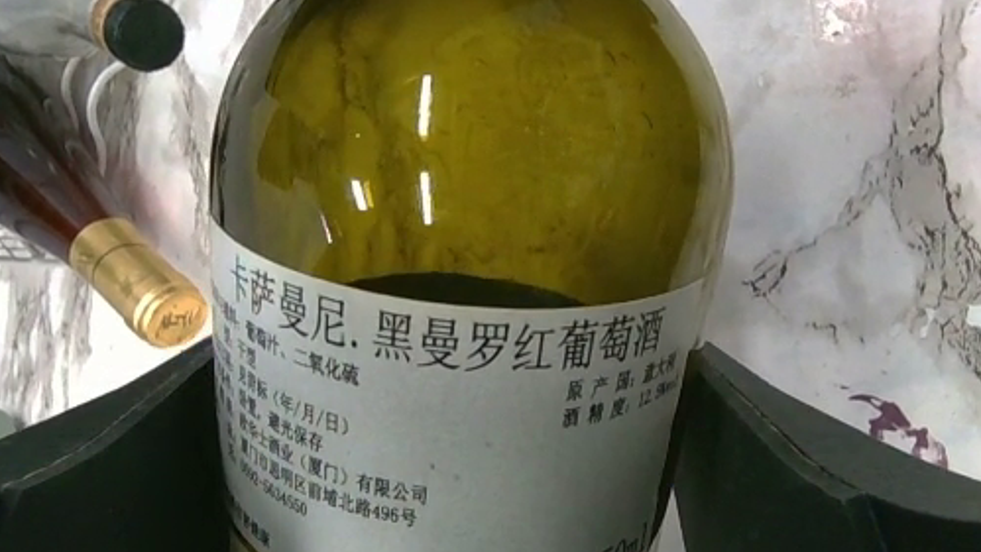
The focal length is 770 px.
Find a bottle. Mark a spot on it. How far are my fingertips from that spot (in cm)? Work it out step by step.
Where the fingertips would meet: pixel (457, 347), depth ≈ 14.9 cm
Bottle: pixel (470, 162), depth ≈ 8.7 cm
Ahead = object depth - fingertip depth = 8.7 - 14.9 = -6.2 cm
Right of the fingertips ≈ 0.4 cm
Down from the fingertips ≈ -2.9 cm
Total distance = √(ahead² + right² + down²) = √((-6.2)² + 0.4² + (-2.9)²) = 6.9 cm
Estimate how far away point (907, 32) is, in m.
0.194
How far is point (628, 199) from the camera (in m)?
0.092
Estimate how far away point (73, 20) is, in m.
0.321
